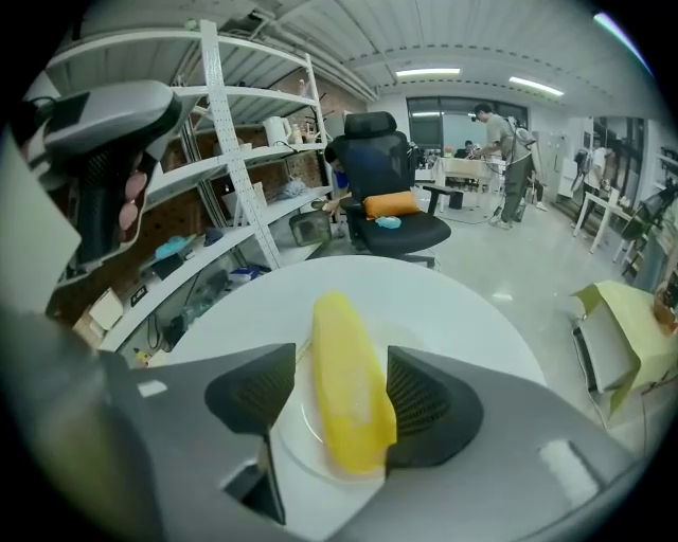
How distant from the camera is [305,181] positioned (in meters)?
1.970

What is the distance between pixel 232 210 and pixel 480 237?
234.5 cm

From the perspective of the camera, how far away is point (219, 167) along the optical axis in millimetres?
644

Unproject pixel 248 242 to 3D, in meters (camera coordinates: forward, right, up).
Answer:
(1.416, -0.903, 0.251)

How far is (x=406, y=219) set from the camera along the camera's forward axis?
0.890 m

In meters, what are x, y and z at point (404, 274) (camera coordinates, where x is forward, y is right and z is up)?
(0.237, 0.098, -0.009)

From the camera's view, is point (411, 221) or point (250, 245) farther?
point (250, 245)

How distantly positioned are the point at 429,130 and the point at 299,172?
3890 millimetres

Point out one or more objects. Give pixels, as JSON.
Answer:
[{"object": "small white plate", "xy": [299, 422]}]

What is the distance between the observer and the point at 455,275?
1.035 metres

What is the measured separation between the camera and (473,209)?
195.3cm

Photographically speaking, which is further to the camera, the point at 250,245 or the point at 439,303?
the point at 250,245

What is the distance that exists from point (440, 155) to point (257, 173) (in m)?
4.560

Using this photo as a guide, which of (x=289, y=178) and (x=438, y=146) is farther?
(x=438, y=146)

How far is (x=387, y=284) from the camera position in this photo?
9.08 inches

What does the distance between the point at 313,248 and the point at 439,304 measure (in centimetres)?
124.5

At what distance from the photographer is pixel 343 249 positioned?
1.571m

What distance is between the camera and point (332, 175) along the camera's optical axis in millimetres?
1389
